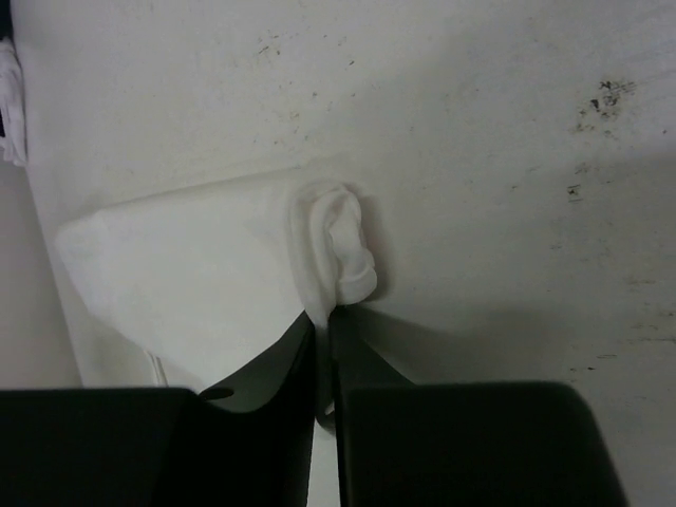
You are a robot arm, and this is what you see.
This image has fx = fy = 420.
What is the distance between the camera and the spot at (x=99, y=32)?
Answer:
27.2cm
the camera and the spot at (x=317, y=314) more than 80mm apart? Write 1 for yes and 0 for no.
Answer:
1
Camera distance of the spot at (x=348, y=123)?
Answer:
13.1cm
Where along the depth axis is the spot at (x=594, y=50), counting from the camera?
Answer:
8.1cm
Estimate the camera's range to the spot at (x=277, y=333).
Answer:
18.0cm
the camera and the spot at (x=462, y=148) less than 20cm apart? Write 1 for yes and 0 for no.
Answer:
1
